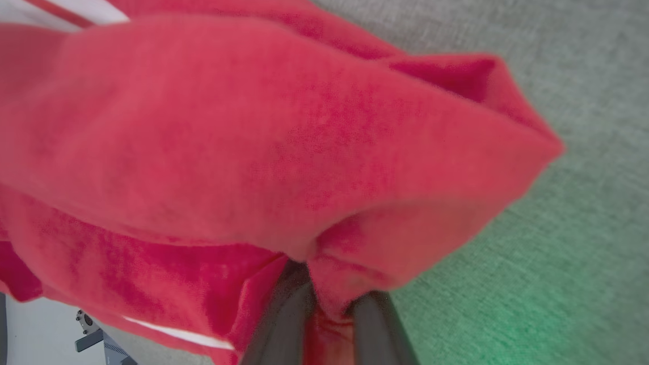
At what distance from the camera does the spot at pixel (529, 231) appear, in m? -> 0.078 metres
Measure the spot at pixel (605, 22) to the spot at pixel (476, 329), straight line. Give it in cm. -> 9.2 centimetres
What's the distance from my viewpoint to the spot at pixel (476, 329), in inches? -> 3.4 inches
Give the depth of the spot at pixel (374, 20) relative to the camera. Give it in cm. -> 8.2 centimetres
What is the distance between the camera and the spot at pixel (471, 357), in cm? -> 8.9 centimetres
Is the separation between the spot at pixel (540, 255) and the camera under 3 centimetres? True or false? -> false
